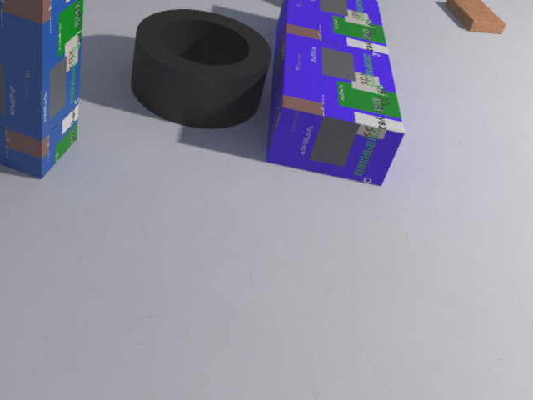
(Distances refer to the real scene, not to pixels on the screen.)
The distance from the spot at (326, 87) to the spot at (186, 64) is 11.1cm.
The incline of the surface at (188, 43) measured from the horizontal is 90 degrees.
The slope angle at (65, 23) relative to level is 90 degrees.
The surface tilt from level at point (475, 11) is 0 degrees.
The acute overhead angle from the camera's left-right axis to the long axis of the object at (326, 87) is 87 degrees.
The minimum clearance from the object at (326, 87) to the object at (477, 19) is 17.6cm.
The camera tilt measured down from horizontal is 39 degrees.
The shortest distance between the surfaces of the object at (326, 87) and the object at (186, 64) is 1.0cm.
